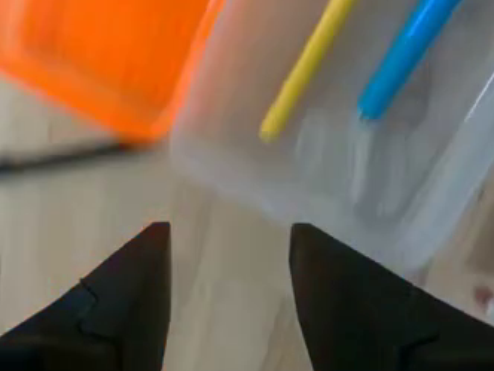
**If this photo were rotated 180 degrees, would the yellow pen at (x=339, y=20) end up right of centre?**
no

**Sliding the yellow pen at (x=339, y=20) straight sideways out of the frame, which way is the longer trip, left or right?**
left

